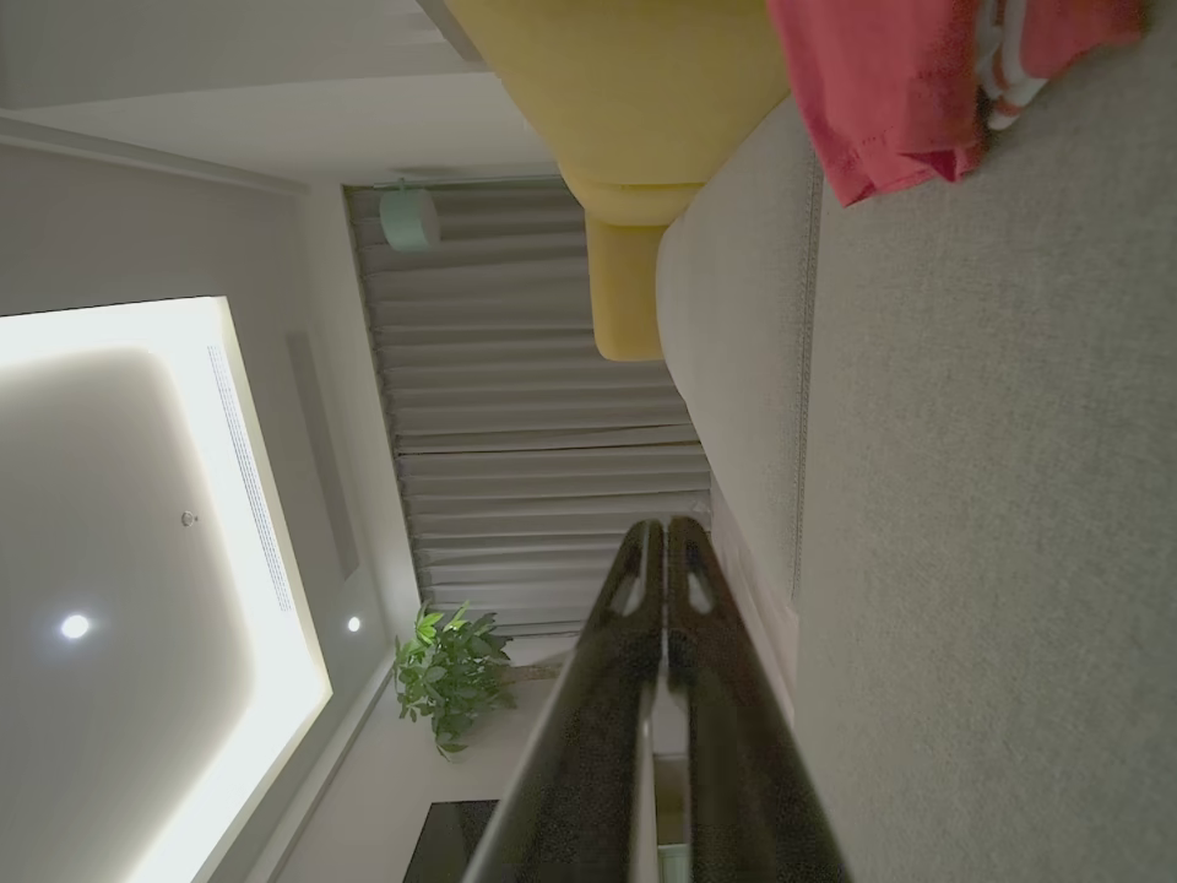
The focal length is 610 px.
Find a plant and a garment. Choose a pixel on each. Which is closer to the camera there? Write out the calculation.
Plant: pixel (448, 666), depth ≈ 336.0 cm
Garment: pixel (933, 65), depth ≈ 14.1 cm
Comparison: 14.1 < 336.0
Answer: garment
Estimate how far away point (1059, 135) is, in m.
0.150
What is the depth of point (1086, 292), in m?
0.145
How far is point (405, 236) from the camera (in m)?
2.973
